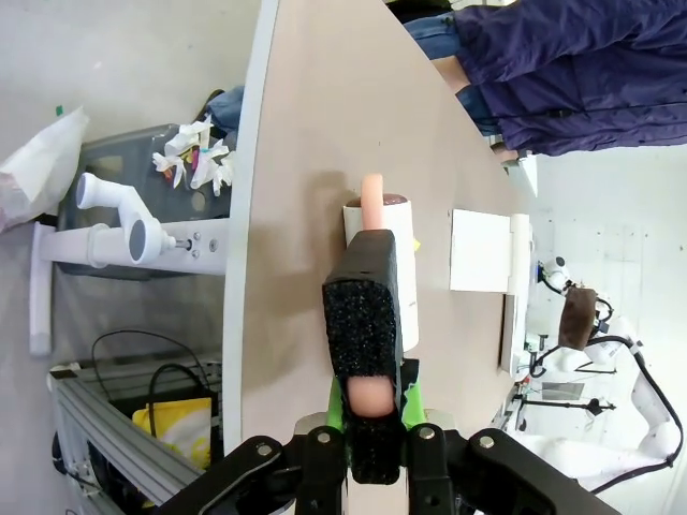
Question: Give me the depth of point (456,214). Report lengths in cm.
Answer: Somewhere near 48 cm.

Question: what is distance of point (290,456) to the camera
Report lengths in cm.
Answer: 9 cm.

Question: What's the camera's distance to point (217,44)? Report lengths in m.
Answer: Estimated at 1.20 m.

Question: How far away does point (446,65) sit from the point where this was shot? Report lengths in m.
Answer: Point (446,65) sits about 0.61 m away.

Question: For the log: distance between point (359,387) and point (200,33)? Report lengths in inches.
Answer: Looks like 56 in.

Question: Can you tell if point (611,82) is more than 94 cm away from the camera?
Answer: No.

